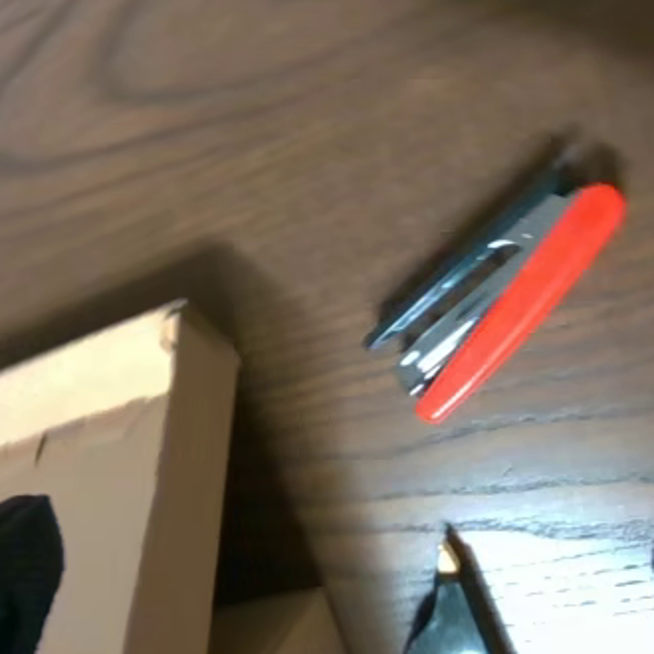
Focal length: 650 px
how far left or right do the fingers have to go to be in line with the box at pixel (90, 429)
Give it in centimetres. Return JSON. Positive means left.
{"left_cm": 12.3}
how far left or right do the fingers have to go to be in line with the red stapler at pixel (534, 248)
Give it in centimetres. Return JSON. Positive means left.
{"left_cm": -5.9}
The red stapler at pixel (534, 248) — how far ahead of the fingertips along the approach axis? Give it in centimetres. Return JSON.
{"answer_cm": 13.2}
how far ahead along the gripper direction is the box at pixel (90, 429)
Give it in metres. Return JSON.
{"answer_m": 0.172}
